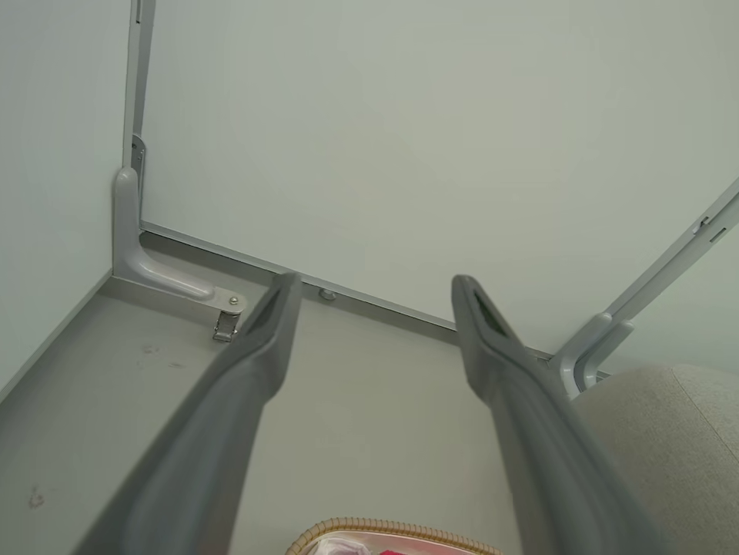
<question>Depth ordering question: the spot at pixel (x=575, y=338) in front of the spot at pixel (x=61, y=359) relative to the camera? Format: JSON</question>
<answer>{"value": false}</answer>
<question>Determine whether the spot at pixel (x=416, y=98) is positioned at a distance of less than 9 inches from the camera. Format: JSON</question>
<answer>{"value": false}</answer>
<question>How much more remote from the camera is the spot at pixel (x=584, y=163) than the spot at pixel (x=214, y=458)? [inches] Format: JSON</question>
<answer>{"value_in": 21.9}</answer>
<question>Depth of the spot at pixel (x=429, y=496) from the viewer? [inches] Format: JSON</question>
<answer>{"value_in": 23.9}</answer>
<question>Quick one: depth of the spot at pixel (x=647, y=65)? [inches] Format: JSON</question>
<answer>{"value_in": 20.6}</answer>
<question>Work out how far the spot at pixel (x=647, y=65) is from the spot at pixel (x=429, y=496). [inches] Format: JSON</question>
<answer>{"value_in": 28.9}</answer>
